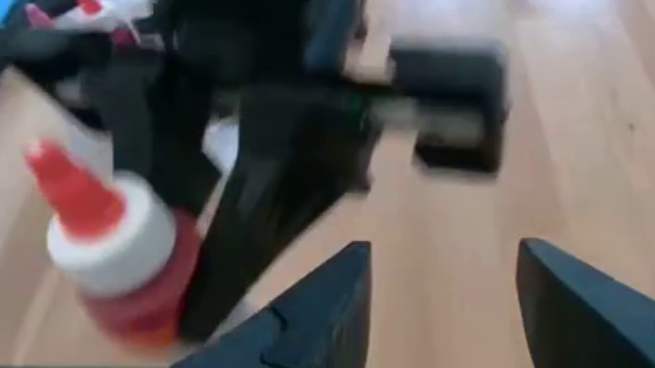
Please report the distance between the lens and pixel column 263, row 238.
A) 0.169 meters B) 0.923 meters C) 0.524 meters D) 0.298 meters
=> A
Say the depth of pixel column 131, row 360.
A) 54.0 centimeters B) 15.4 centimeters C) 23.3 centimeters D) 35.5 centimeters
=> D
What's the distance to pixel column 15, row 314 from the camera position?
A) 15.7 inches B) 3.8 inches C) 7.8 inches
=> A
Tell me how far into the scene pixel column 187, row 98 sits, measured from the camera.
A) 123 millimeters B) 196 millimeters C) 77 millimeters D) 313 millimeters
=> B
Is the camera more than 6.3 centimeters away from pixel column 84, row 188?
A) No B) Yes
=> B
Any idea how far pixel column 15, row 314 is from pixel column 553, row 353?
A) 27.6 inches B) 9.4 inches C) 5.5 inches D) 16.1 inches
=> D
